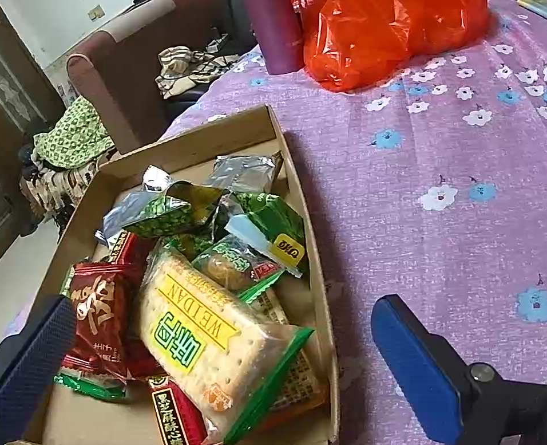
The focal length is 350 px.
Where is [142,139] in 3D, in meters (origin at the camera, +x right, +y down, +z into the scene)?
(-0.545, -0.344, 1.366)

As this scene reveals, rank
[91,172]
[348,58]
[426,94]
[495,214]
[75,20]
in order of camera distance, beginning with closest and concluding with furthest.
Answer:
[495,214], [426,94], [348,58], [91,172], [75,20]

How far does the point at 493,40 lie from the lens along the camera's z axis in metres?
0.31

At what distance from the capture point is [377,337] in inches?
4.33

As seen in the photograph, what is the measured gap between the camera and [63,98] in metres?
2.77

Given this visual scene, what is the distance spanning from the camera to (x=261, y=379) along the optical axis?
5.06 inches

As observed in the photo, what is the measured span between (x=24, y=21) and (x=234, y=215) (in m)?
3.47

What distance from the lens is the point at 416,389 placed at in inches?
3.29

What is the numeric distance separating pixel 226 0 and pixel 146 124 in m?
0.79

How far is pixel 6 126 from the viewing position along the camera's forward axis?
2.35 m

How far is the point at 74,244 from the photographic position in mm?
285

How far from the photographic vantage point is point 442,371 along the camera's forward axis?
0.07m

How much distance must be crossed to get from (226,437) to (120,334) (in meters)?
0.08

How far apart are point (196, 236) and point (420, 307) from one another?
136 mm

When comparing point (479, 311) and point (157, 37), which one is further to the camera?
point (157, 37)

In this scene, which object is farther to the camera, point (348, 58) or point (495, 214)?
point (348, 58)

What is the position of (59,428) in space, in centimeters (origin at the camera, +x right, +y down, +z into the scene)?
(-13.4, 14.2, 17.3)
